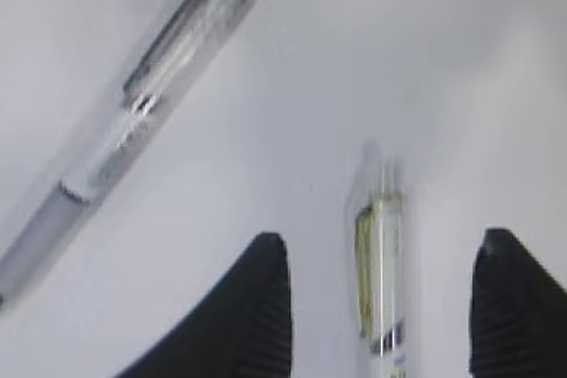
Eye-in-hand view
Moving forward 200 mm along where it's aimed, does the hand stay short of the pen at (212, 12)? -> no
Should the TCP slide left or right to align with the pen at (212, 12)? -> Horizontally, the pen at (212, 12) is offset from the gripper to the left.
